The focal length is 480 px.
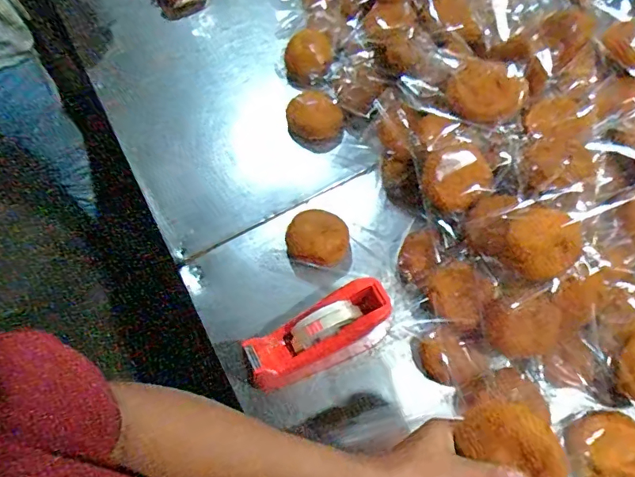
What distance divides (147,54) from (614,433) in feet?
3.28

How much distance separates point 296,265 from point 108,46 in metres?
0.64

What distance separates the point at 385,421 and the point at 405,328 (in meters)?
0.13

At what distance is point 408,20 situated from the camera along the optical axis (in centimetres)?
81.1

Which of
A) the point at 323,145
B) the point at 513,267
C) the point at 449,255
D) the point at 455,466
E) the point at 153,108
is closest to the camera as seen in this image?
the point at 455,466

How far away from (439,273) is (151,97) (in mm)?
635

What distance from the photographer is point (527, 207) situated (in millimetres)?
580

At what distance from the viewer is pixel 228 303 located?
2.342ft

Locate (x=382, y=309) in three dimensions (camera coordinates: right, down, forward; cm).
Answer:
(8.1, 8.9, 59.4)

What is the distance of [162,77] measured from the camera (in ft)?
3.04

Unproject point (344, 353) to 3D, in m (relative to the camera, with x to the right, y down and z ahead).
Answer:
(0.038, 0.160, 0.659)

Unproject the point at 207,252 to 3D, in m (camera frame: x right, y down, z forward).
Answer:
(-0.171, 0.022, 0.739)

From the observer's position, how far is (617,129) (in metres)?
0.70

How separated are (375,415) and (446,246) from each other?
24.7 centimetres

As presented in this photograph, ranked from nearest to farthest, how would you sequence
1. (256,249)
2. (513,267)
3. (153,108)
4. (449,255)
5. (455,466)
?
(455,466) < (513,267) < (449,255) < (256,249) < (153,108)

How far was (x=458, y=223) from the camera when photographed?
2.166 feet

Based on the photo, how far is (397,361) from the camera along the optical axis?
662 mm

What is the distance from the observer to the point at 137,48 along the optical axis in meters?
0.95

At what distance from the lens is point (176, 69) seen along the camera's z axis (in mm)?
922

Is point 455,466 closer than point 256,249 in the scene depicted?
Yes

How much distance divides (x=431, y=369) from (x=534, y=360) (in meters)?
0.13

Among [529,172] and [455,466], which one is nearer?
[455,466]

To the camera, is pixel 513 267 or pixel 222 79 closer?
pixel 513 267
